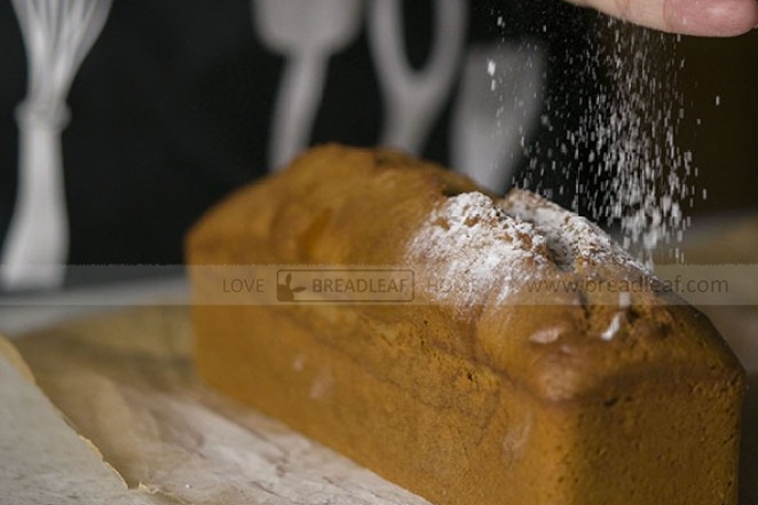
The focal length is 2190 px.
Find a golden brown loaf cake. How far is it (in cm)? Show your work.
Pixel: (475, 352)
Edge pixels: (200, 223), (736, 475)
Span in the image = sqrt((736 - 200)^2 + (475 - 223)^2) = 592 px
Real span: about 15.0 cm
Depth = focal length * real span / span in the image = 2190 * 15.0 / 592 = 55.5 cm
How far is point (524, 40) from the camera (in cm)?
59.0
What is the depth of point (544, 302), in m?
0.535
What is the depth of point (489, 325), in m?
0.543
